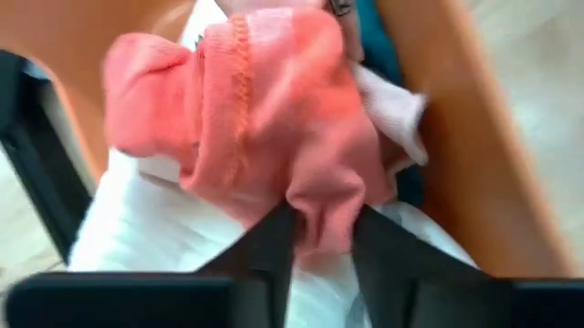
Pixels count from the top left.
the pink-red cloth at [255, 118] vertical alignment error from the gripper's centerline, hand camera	Up 0.039m
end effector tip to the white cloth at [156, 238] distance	0.064m
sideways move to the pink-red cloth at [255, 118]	Left 0.021m
